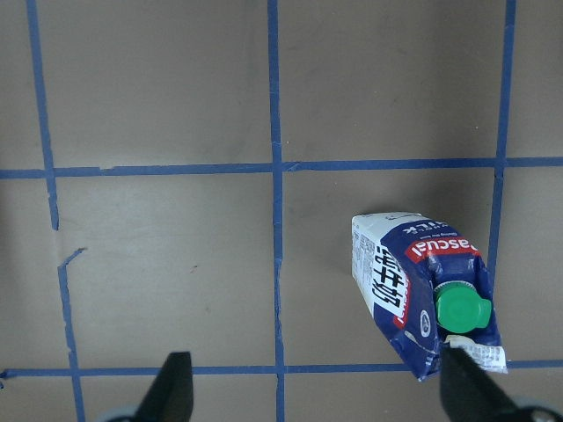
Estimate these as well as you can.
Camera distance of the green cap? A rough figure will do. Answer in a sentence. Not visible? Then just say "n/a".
In camera coordinates, the green cap has a depth of 0.26 m.

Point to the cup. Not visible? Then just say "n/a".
n/a

